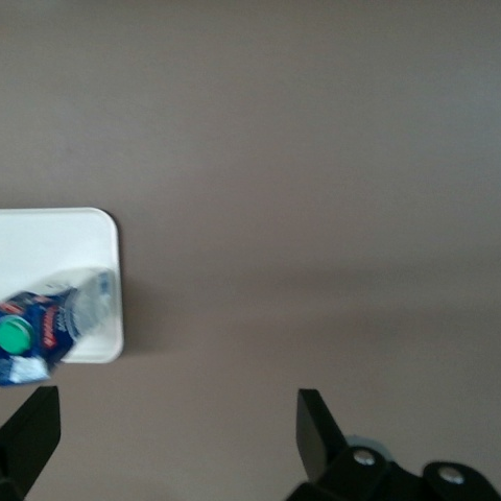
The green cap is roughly 0.03 meters across.
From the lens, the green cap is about 0.38 meters away.
